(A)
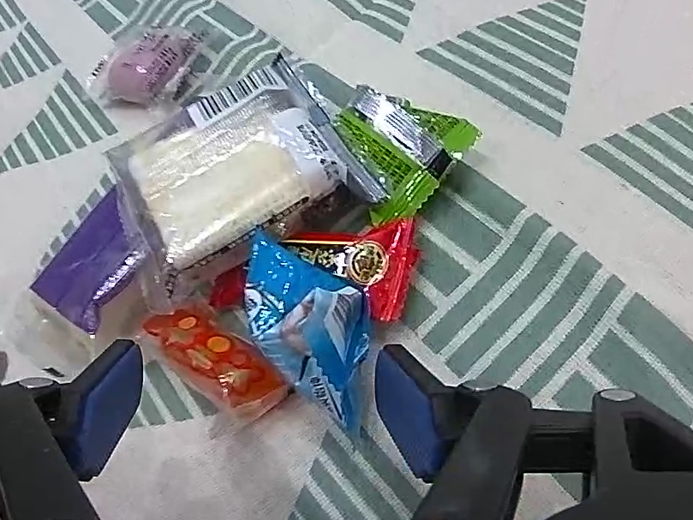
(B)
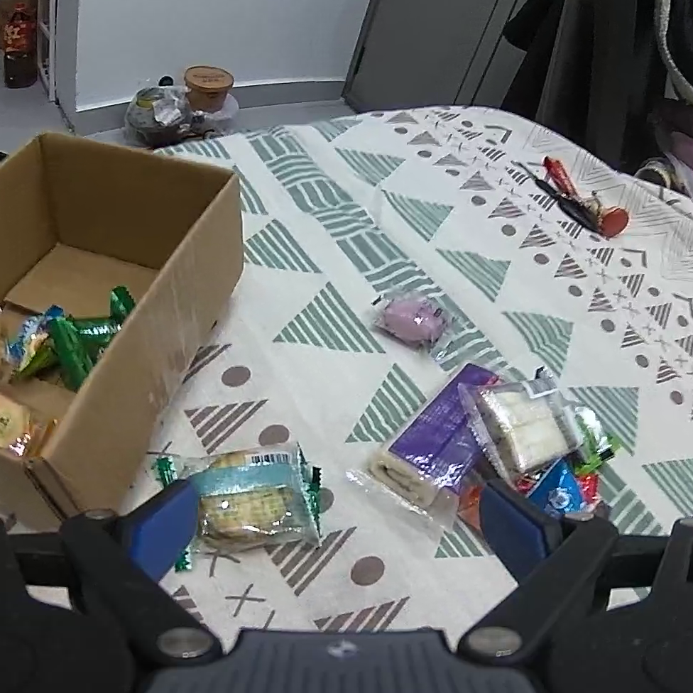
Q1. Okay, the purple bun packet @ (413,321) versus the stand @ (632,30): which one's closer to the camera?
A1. purple bun packet

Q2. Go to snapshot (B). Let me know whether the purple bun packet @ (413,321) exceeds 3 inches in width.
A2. no

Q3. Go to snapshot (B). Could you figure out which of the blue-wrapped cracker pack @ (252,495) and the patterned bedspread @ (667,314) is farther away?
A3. patterned bedspread

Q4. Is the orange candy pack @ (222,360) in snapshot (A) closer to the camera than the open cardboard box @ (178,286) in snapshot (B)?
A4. yes

